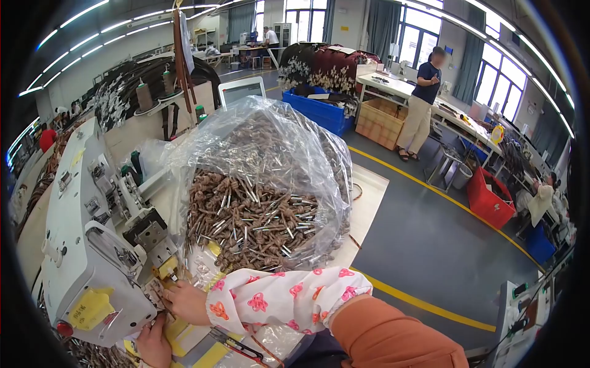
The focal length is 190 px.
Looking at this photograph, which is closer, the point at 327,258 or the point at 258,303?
the point at 258,303

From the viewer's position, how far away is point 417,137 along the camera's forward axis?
2.115 metres

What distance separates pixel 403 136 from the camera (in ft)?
7.305

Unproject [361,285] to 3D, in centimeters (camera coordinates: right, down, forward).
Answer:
(9.9, 15.7, 24.0)

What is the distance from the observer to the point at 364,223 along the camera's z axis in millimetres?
442

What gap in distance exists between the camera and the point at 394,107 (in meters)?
2.867

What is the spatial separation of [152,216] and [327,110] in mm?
2238

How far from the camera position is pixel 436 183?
1.994 m

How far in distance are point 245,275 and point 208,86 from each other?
104.7 cm

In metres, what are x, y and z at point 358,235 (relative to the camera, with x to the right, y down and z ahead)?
(0.150, 0.129, 0.418)

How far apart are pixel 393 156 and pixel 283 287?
2.666 meters

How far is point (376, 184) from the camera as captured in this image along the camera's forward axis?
0.527 meters

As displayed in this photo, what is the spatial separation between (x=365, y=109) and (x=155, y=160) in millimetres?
2537

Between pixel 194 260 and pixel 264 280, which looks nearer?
pixel 264 280

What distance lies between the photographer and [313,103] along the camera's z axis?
218.5 centimetres

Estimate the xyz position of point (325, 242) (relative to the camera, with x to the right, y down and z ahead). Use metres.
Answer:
(0.058, 0.120, 0.353)

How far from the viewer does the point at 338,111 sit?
82.95 inches

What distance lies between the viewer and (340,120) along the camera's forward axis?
222.2cm

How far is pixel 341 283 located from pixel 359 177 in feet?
1.188

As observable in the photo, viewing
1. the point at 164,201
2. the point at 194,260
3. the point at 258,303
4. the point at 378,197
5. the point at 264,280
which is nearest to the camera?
the point at 258,303

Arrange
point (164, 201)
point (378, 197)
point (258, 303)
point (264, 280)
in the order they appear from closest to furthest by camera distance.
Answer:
point (258, 303) → point (264, 280) → point (164, 201) → point (378, 197)

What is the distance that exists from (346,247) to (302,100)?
226.1cm
